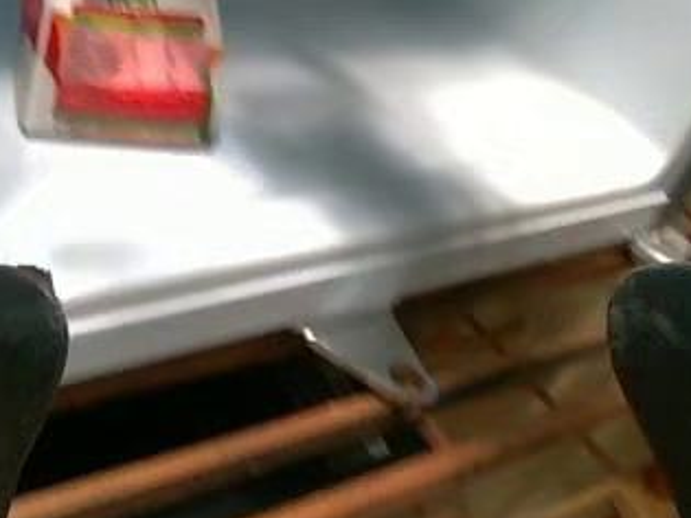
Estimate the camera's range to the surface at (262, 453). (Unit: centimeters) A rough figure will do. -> roughly 28 centimeters
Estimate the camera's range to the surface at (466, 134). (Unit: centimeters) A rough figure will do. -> roughly 40 centimeters
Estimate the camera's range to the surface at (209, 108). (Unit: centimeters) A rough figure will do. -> roughly 31 centimeters
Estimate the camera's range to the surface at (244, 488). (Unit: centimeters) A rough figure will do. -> roughly 28 centimeters
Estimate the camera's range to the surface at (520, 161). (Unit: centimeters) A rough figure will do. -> roughly 40 centimeters
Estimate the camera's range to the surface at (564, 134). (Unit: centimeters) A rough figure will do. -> roughly 43 centimeters
